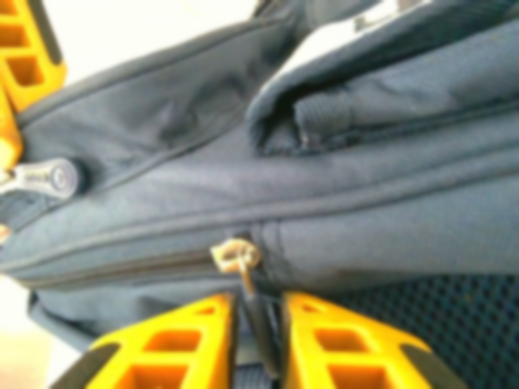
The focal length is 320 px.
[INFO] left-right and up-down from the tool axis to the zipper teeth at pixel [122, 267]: Left: 4.7cm and up: 0.1cm.
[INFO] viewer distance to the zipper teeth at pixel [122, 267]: 10.8cm.
